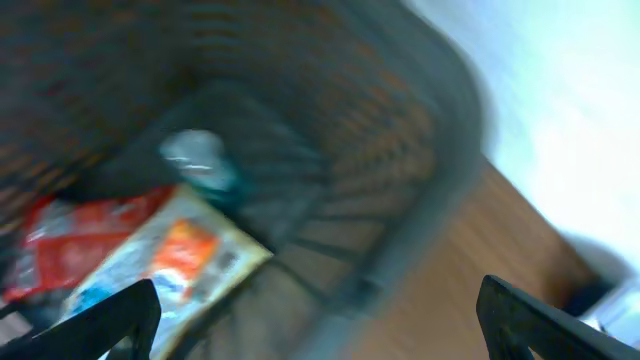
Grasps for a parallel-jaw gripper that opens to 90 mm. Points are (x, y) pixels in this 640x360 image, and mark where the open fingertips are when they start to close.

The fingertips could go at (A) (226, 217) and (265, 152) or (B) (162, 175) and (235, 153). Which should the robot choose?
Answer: B

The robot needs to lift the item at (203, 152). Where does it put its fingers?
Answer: [[169, 180], [232, 151]]

